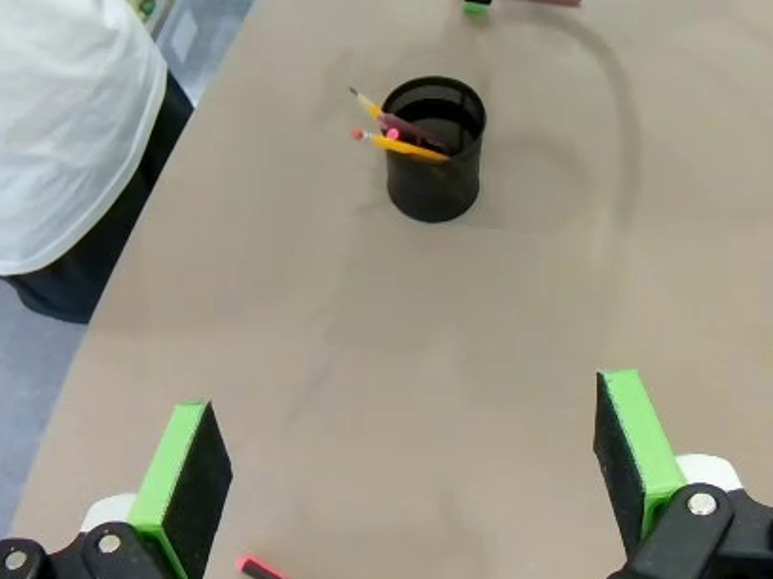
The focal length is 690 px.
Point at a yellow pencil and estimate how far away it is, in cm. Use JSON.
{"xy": [406, 150], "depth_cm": 51.3}
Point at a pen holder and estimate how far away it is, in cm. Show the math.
Pixel: (431, 190)
Endpoints: (434, 78), (434, 222)
Size in pixels = 222 - 78 = 144 px
Real size ≈ 12.2 cm
Depth = focal length * real size / size in pixels = 690 * 12.2 / 144 = 58.5 cm
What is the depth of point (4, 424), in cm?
144.1
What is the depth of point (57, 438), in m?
0.514
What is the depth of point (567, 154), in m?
0.625
